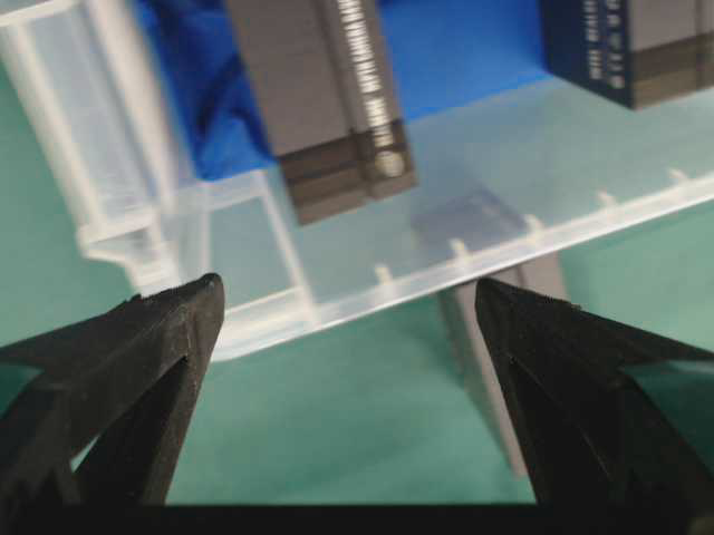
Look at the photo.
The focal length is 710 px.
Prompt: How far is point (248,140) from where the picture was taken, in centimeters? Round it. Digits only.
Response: 37

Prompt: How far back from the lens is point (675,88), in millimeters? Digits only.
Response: 307

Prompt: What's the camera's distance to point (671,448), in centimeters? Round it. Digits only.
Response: 9

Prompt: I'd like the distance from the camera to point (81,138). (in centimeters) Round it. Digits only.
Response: 22

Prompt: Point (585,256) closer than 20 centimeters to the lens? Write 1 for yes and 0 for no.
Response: 0

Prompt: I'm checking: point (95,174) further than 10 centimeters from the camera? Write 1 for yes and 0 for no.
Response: 1

